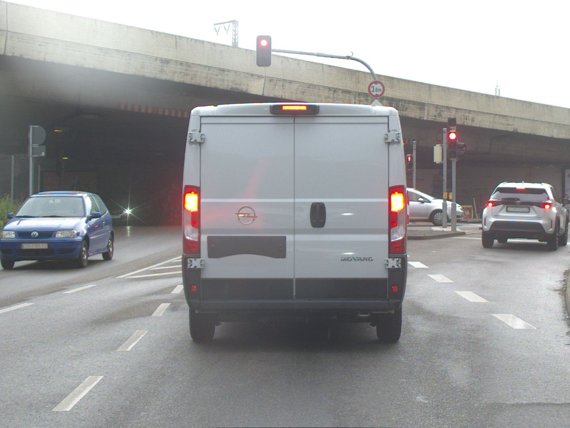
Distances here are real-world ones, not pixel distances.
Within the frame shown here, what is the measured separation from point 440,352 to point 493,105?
5231 centimetres

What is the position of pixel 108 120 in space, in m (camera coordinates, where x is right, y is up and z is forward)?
(-7.91, 4.17, 54.74)

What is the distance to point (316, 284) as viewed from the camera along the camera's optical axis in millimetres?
10739

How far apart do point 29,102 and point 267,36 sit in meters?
11.7

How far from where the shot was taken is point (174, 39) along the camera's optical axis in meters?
45.5

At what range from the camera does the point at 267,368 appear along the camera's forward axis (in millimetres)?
9902

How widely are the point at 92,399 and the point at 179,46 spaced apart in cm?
3812

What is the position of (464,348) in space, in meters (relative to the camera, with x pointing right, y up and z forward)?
(1.65, -1.23, 11.21)

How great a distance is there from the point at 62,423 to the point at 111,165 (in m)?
72.5

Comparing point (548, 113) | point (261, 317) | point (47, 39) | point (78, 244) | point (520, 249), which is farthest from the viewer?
point (548, 113)

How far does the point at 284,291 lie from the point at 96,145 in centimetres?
6007

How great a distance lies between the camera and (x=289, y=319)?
1163 cm

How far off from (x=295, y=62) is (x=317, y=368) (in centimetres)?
4126

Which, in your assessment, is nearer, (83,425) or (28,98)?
(83,425)

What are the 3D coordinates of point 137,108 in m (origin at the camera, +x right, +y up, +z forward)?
(-5.84, 4.11, 48.29)

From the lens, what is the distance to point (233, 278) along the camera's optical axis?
1088 centimetres

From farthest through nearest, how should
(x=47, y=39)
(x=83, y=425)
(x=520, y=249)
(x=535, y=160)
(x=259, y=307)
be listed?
1. (x=535, y=160)
2. (x=47, y=39)
3. (x=520, y=249)
4. (x=259, y=307)
5. (x=83, y=425)

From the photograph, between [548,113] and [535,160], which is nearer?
[548,113]

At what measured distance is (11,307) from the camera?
47.7 feet

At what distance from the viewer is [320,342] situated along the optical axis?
11.4 meters

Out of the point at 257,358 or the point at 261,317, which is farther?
the point at 261,317

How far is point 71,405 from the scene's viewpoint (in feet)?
26.7

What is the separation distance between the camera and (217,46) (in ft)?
155
